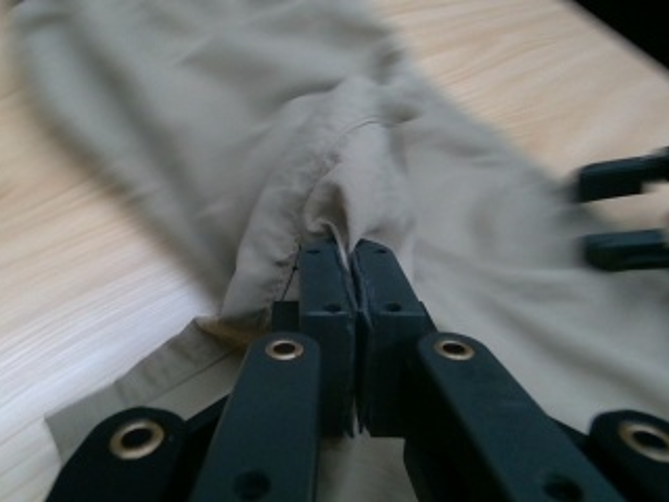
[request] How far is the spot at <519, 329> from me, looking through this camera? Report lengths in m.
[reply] 0.232 meters
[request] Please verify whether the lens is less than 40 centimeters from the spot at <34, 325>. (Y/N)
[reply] Y
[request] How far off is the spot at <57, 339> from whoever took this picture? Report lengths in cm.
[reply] 16.7 centimeters
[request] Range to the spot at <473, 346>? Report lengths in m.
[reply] 0.074 meters
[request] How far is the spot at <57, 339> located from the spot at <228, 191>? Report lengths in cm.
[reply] 9.4 centimeters
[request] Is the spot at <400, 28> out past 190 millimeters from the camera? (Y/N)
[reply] Y
